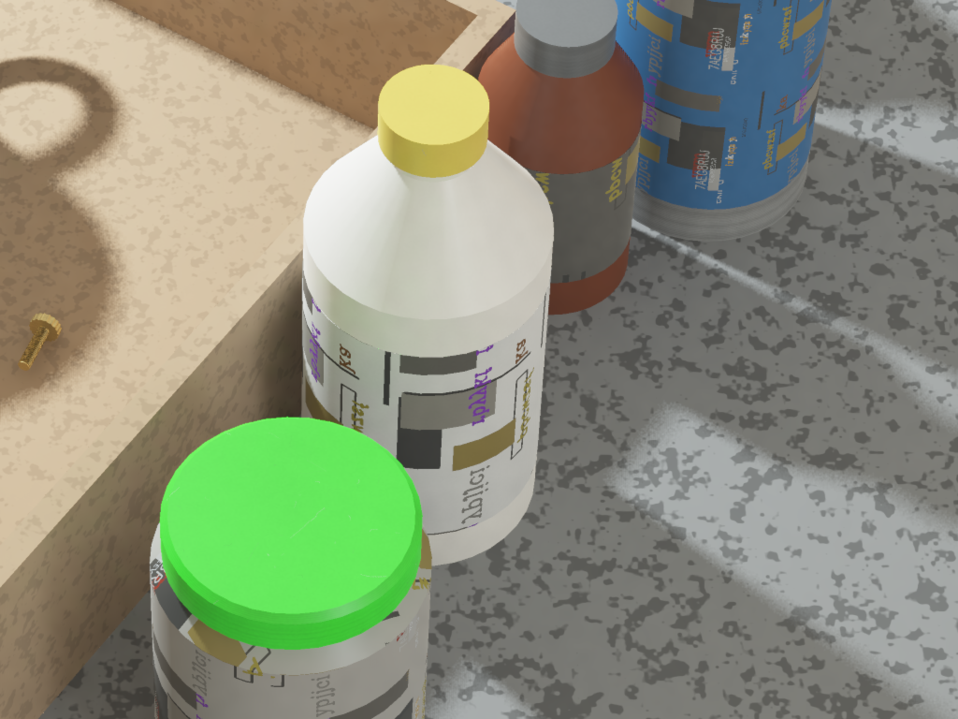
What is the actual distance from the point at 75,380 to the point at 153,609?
16.5 centimetres

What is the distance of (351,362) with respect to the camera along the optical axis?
1186 mm

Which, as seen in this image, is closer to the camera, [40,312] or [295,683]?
[295,683]

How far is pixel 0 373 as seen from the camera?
1.28m

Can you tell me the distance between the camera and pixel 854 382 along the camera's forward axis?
4.259 ft

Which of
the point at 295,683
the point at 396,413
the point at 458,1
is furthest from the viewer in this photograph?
the point at 458,1

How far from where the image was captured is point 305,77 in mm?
1357

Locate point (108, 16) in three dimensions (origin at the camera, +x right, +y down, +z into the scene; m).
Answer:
(-0.121, -0.112, 1.383)

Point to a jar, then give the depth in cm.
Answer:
(290,579), 110.3 cm

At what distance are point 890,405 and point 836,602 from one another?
0.256 feet

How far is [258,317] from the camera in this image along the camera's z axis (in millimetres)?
1218

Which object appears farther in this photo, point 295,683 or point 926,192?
point 926,192

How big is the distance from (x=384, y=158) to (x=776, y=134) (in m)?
0.19

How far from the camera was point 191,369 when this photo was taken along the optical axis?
1.19 m

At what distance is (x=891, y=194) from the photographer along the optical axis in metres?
1.35

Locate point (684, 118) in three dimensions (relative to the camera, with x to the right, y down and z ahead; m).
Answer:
(0.063, -0.073, 1.293)

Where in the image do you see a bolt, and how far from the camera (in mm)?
(41, 333), 1286 mm

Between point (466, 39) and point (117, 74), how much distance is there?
0.14 metres

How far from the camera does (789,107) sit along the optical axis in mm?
1298
